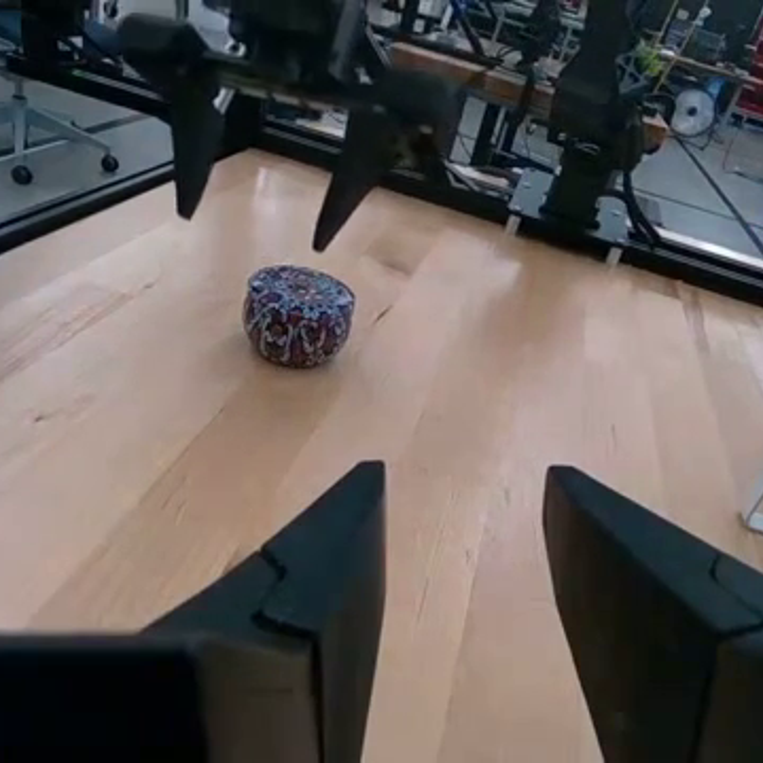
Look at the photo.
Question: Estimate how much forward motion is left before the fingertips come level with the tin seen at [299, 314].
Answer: 26.3cm ahead.

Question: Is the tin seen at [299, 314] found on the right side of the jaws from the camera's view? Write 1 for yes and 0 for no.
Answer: 0

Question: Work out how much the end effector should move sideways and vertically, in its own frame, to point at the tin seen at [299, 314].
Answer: It's 6.8cm to the left and 4.2cm down in the gripper's frame.

